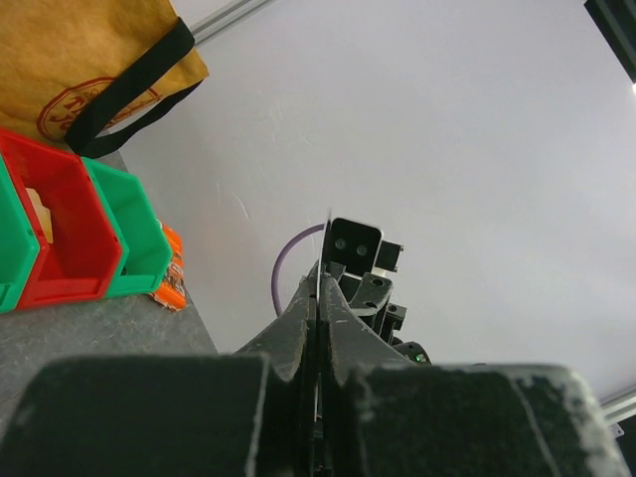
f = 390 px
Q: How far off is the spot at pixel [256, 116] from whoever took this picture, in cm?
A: 79.5 cm
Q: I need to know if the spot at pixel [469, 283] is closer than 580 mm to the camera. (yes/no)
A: no
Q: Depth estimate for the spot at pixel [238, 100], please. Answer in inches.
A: 31.5 in
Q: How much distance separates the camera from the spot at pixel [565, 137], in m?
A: 0.730 m
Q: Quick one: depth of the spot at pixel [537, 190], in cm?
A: 73.4 cm
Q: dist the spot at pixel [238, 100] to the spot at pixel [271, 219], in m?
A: 0.255 m
